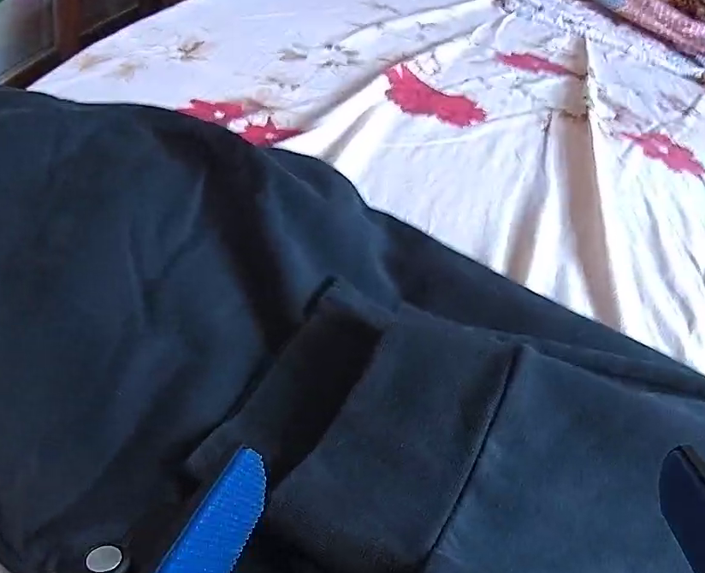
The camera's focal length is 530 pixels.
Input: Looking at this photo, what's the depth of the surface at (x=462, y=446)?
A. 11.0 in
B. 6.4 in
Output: B.
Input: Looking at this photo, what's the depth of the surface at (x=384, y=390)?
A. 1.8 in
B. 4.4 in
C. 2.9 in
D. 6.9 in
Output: D.
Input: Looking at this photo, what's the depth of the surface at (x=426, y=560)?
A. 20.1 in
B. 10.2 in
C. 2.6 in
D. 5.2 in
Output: D.
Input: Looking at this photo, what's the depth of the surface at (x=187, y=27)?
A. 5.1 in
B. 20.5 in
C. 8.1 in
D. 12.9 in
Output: B.
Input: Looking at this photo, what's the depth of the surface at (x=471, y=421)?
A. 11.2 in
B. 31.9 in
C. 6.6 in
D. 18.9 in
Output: C.
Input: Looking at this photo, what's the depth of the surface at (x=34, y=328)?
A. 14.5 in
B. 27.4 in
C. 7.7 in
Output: C.
